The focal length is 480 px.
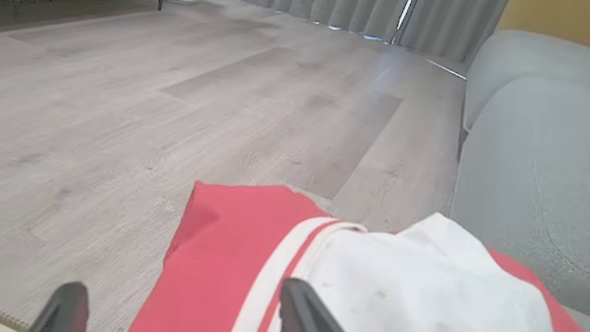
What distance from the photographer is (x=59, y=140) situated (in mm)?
1185

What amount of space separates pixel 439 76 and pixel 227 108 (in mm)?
1723

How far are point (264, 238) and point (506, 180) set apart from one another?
696mm

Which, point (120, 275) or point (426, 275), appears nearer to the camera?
point (426, 275)

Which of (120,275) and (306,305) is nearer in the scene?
(306,305)

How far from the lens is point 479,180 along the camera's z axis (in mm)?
973

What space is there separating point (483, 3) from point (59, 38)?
264.9 centimetres

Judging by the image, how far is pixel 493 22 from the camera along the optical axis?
11.608 ft

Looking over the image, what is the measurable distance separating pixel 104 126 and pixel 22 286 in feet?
2.327

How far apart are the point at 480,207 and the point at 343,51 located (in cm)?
235.9

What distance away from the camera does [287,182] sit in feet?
4.363

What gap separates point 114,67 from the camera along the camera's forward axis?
1.816 m

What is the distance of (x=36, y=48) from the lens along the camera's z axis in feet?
5.860

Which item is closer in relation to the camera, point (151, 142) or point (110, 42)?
point (151, 142)

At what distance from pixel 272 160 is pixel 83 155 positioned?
529 mm

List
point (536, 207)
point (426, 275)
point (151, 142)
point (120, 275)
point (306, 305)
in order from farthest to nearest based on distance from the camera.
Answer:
point (151, 142), point (120, 275), point (536, 207), point (426, 275), point (306, 305)

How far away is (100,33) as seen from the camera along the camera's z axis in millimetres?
2205

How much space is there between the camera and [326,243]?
21.5 cm

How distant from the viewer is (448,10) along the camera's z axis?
358.1cm

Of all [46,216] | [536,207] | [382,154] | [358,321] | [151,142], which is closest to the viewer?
[358,321]

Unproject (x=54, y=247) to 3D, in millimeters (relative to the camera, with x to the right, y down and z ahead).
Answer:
(-434, 141, 811)

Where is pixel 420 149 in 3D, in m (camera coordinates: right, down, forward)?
(0.421, -0.047, 1.852)

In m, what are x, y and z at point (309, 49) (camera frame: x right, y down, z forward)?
(0.064, -0.635, 2.928)
